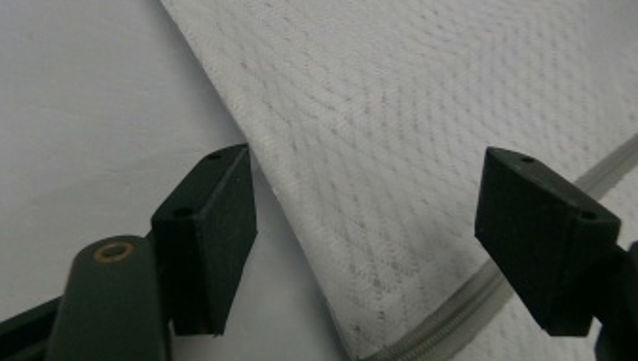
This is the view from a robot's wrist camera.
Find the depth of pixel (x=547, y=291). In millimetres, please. approx. 77 millimeters
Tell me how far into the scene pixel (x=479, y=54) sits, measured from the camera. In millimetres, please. approx. 157 millimeters
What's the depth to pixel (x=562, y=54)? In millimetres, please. approx. 173 millimeters
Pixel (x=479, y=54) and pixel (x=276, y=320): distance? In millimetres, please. approx. 123 millimeters
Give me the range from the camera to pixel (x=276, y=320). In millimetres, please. approx. 106 millimeters
